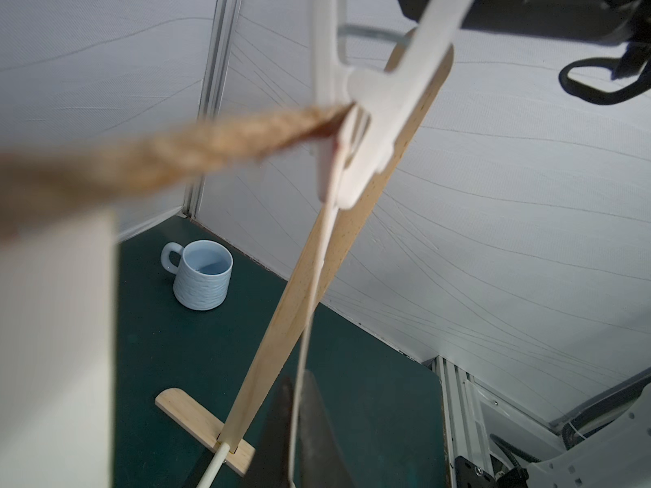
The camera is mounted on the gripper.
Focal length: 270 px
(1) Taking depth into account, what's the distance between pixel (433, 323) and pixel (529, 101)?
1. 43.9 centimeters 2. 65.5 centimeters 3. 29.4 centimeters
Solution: 1.
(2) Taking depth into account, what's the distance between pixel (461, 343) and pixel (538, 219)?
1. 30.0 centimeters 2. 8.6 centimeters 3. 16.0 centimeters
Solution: 1.
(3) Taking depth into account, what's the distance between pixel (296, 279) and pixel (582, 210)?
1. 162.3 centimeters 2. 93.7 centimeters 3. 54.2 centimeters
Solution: 3.
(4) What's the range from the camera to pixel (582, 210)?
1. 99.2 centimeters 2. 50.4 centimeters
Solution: 2.
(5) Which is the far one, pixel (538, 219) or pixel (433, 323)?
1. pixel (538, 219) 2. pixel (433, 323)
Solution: 2.
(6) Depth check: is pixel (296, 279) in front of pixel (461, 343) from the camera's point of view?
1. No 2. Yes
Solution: 2.
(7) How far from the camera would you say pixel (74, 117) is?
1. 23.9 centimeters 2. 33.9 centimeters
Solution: 2.
